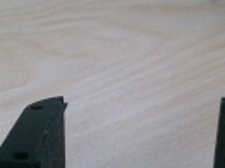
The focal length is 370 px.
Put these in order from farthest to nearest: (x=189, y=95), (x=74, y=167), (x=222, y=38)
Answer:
(x=222, y=38) → (x=189, y=95) → (x=74, y=167)

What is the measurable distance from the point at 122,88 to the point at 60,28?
0.04 metres

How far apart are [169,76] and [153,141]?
3.6 cm

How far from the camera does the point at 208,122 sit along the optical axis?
0.16m

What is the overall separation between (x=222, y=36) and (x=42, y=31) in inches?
3.50

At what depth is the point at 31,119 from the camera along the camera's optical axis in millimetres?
95

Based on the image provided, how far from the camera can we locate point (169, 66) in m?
0.17

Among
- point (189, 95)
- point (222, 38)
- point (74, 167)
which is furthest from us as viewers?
point (222, 38)

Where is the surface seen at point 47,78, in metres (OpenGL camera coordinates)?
(-0.028, 0.002, -0.163)

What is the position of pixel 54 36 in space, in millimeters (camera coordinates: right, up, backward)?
(-27, 21, -178)

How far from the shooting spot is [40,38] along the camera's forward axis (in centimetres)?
17.6

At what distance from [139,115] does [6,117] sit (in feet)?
0.18

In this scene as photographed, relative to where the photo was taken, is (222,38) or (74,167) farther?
(222,38)

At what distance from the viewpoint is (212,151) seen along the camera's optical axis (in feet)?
0.49

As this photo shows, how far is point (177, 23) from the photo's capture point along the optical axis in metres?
0.19

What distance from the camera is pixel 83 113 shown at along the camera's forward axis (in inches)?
6.05

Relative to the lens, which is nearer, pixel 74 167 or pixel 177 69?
pixel 74 167

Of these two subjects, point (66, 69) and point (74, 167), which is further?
point (66, 69)

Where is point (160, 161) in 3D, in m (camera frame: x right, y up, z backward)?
(0.019, -0.031, -0.144)

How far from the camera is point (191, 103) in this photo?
0.535 feet

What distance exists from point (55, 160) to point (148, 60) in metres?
0.09

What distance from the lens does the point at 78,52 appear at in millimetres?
174
